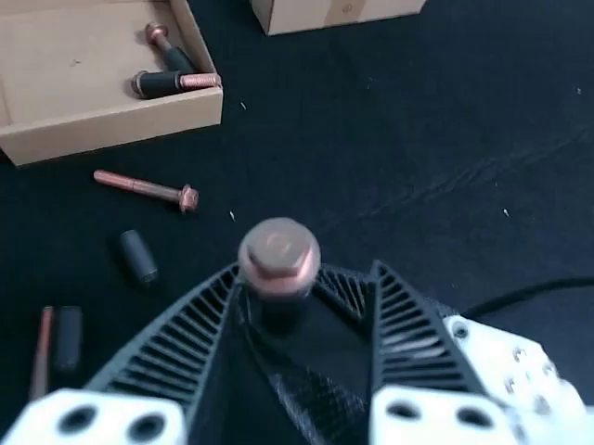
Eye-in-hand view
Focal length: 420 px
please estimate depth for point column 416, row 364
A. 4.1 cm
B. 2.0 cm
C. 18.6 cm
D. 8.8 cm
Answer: D.
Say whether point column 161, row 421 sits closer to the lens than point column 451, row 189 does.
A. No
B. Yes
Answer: B.
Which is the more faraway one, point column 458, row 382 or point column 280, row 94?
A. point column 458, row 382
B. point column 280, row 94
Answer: B.
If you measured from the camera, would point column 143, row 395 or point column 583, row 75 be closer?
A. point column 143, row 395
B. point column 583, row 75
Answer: A.
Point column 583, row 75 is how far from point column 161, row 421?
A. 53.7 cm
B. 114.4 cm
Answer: A.
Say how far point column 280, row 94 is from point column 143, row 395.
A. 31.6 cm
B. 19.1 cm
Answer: A.
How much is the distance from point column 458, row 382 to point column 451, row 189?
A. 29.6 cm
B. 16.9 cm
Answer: A.
